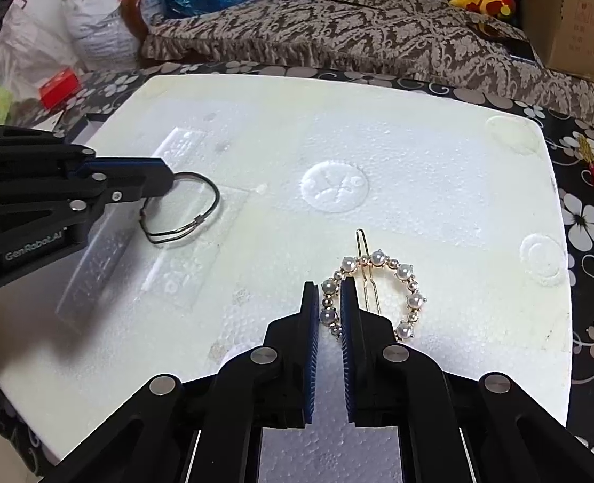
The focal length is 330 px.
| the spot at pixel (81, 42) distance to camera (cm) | 81.2 |
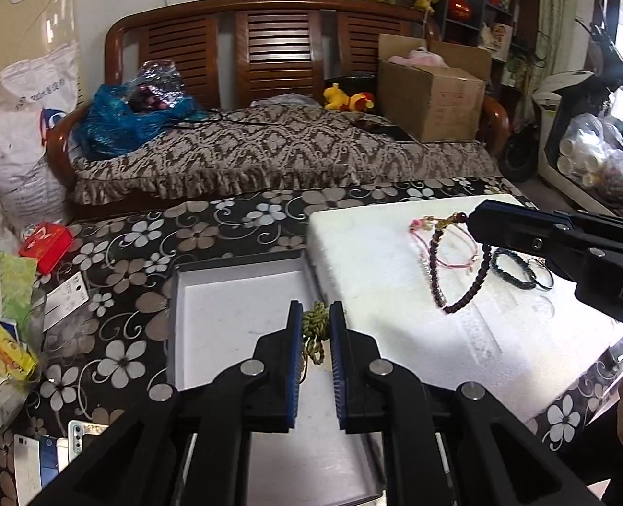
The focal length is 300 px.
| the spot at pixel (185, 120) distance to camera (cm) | 105.7 |
